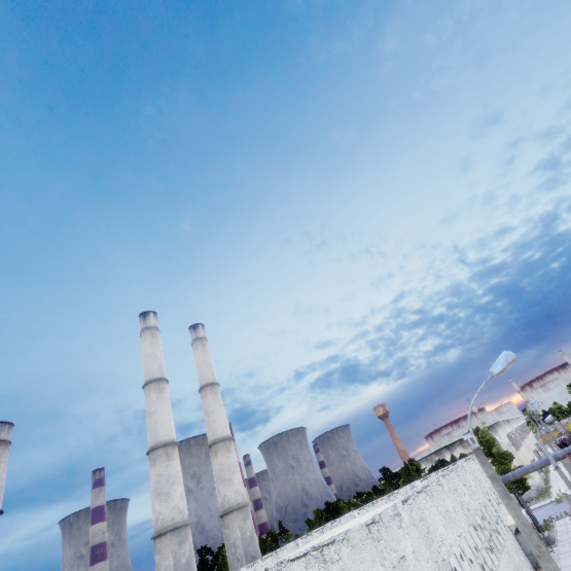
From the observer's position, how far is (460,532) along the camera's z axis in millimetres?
18577

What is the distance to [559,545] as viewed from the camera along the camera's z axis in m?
27.0

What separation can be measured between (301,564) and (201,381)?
2779 centimetres

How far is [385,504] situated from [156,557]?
74.3 feet

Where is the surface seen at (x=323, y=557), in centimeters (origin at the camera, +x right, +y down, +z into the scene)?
(151, 1056, 1311)

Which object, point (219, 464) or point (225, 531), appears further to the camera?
point (219, 464)

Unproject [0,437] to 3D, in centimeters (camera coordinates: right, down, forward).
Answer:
(-4983, 2705, 6165)

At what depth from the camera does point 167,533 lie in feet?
86.4

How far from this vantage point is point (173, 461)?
2962 centimetres

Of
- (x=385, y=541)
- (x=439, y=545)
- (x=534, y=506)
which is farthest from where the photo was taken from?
(x=534, y=506)

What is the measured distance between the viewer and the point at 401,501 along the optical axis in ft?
51.4

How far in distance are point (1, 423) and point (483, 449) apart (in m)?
77.7

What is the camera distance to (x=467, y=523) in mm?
20167

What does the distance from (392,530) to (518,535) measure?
20699 mm

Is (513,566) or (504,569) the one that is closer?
(504,569)

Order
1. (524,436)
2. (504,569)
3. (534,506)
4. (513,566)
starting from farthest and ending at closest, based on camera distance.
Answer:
(524,436) → (534,506) → (513,566) → (504,569)

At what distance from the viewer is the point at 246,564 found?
2931 centimetres

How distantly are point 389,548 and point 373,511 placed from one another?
23586mm

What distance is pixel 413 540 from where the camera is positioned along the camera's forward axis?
567 inches

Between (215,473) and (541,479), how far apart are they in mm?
50038

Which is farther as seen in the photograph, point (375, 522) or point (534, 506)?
point (534, 506)

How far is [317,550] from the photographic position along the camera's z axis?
13309 mm

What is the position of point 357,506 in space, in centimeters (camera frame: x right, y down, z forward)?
(1185, 3620, 5444)
